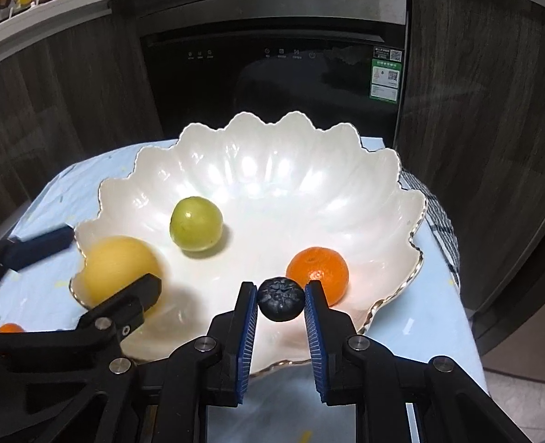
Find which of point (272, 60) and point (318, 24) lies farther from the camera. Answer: Point (272, 60) is further.
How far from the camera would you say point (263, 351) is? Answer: Approximately 17.0 cm.
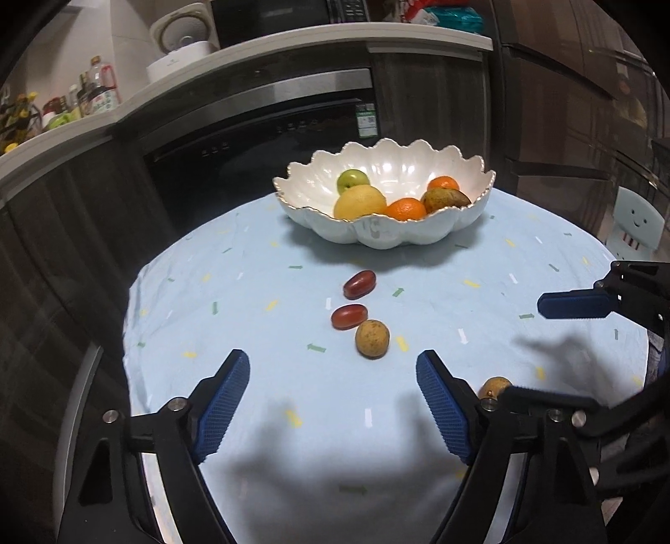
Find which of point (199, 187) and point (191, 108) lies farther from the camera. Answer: Point (199, 187) is further.
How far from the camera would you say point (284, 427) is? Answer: Approximately 15.0 cm.
